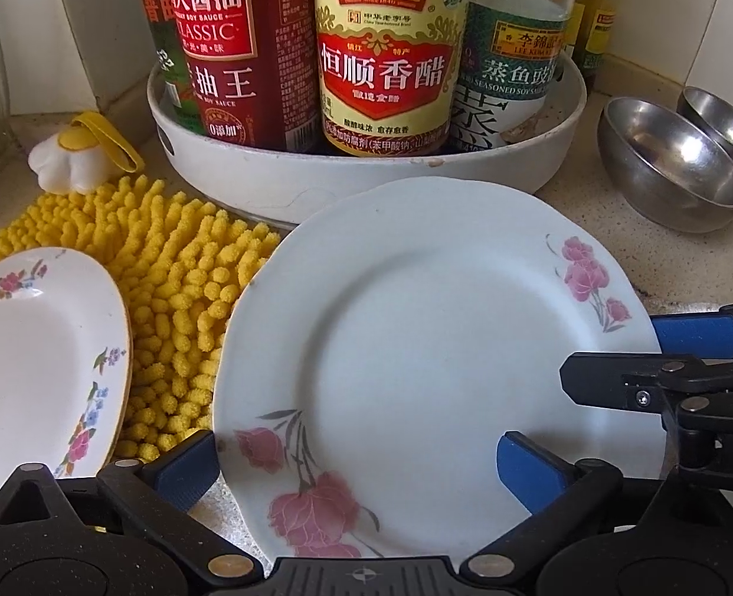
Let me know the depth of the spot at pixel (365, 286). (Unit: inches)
The depth is 6.1in.
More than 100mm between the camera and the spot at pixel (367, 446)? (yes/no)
yes
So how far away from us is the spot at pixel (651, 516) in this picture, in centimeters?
It's roughly 6.1cm from the lens.
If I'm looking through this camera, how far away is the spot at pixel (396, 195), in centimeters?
Roughly 15.8cm.
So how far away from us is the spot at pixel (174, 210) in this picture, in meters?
It's 0.216m away.
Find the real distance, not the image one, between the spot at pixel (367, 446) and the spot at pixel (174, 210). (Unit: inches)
About 6.3in, straight-line.
